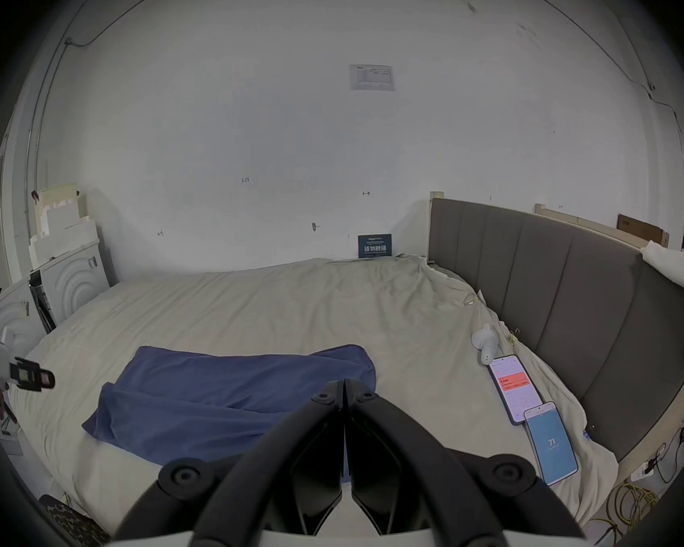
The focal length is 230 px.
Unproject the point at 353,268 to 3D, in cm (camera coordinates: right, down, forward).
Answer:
(4.9, -2.3, 100.4)

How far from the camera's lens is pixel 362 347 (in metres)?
0.490

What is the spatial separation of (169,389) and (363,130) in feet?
4.053

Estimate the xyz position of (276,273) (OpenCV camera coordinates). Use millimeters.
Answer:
(-301, -1, 1016)

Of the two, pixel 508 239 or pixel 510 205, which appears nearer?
pixel 508 239

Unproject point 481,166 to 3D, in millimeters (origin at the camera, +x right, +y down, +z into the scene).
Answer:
(773, -607, 1029)

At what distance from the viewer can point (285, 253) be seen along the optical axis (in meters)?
1.180

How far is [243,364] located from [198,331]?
9.63 inches

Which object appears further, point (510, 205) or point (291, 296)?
point (510, 205)

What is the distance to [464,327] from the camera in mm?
509

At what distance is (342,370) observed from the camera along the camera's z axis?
0.420 m

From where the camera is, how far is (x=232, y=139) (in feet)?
3.151

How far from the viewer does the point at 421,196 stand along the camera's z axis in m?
1.096

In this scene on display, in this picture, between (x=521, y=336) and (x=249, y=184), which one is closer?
(x=521, y=336)

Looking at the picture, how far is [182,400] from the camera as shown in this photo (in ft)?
1.134

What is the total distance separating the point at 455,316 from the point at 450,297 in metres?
0.102

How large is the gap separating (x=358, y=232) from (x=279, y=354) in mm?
812

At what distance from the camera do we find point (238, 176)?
1032 mm

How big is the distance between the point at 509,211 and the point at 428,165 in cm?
68.7

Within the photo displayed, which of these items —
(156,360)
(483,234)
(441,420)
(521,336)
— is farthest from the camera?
(483,234)

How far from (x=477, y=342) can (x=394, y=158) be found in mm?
937

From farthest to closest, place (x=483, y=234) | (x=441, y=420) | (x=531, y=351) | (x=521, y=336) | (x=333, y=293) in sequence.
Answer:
(x=333, y=293)
(x=483, y=234)
(x=521, y=336)
(x=531, y=351)
(x=441, y=420)

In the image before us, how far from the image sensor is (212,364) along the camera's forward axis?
0.452m
